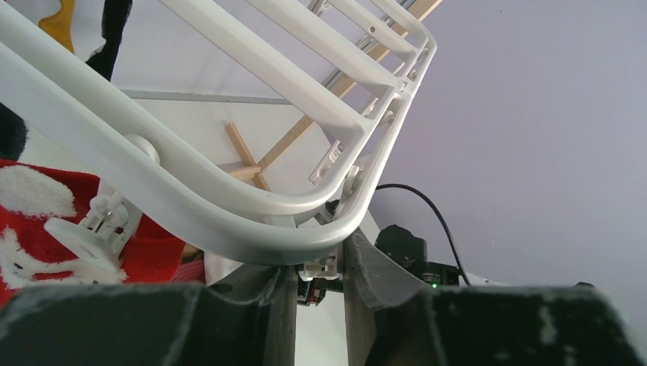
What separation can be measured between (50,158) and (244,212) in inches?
21.47

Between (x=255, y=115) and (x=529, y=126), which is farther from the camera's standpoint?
(x=255, y=115)

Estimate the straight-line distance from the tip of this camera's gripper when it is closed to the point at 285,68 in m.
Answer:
0.115

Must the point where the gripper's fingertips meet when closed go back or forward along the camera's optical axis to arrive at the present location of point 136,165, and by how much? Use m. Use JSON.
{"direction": "back", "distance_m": 0.040}

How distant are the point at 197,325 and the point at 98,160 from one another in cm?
10.6

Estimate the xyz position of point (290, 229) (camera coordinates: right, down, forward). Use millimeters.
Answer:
(-12, 16, 114)

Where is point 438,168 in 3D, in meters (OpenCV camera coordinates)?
(0.311, -0.043, 0.897)

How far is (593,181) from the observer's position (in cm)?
69.1

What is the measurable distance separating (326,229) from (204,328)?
90 mm

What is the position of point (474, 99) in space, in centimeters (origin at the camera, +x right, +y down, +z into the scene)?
(37.3, -21.2, 81.2)

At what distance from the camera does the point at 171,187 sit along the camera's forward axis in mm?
109

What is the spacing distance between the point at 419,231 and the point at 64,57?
94.2 centimetres

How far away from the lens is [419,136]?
3.013 ft

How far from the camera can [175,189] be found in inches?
4.27

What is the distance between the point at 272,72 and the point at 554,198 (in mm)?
774

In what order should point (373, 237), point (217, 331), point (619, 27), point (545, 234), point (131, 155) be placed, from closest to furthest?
point (217, 331) → point (131, 155) → point (619, 27) → point (545, 234) → point (373, 237)

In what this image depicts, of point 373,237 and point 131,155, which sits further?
point 373,237

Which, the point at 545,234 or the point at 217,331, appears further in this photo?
the point at 545,234

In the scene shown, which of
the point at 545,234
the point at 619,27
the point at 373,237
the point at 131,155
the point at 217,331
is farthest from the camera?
the point at 373,237

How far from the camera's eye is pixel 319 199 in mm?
135

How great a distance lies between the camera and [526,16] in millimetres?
718

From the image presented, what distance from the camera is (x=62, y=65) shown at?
11.9cm

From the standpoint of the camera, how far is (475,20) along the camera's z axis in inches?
30.77

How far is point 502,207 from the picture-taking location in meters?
0.811

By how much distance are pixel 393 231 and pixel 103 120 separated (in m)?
0.373

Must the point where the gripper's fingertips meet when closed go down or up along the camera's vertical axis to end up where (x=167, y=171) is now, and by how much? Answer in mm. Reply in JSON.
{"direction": "up", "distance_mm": 22}

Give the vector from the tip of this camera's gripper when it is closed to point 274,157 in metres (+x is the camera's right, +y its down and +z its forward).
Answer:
(-0.108, -0.076, 0.561)
